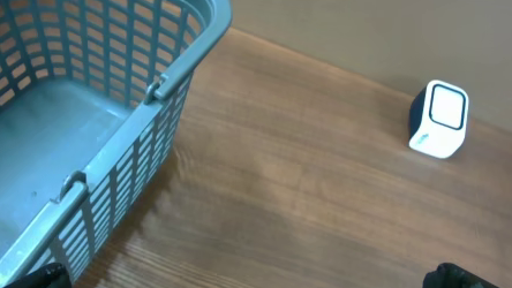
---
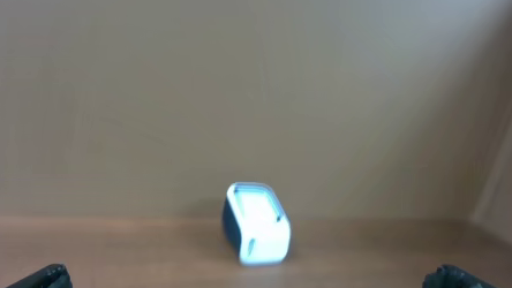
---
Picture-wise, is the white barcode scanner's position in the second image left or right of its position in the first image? Left.
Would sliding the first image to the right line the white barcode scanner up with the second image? No.
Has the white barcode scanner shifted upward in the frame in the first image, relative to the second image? Yes.
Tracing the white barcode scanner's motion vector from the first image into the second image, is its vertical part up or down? Down.
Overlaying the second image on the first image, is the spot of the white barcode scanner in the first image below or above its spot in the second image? Above.
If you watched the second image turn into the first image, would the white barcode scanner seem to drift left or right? Right.
